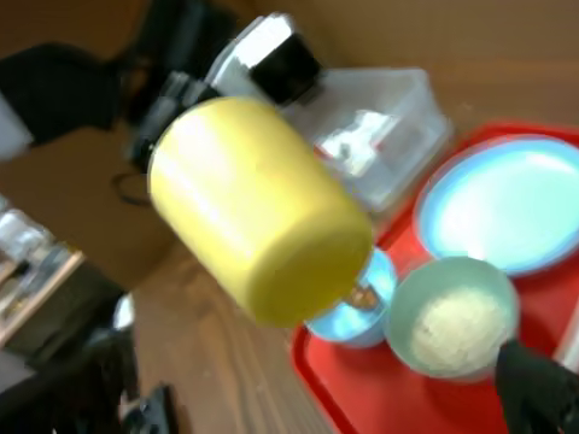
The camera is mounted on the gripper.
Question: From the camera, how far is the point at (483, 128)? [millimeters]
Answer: about 507 mm

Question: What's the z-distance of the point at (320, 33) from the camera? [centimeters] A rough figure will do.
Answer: about 95 cm

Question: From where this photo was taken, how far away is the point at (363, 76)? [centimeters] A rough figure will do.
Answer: about 64 cm

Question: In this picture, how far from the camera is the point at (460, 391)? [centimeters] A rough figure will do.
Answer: about 34 cm

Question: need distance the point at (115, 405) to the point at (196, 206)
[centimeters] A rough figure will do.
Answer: about 7 cm

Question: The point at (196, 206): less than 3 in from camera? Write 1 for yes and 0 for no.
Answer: 0

